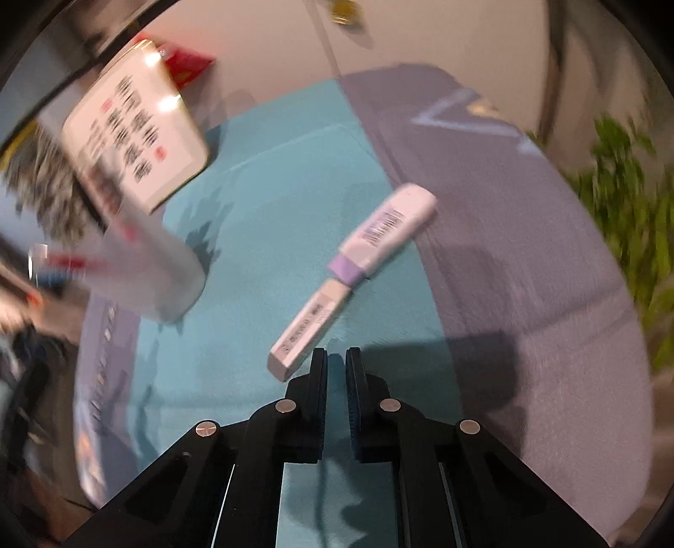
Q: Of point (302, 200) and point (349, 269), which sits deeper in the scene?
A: Point (302, 200)
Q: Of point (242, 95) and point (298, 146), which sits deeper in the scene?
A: Point (242, 95)
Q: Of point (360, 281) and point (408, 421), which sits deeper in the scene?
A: Point (360, 281)
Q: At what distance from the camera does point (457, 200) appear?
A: 15.6 centimetres
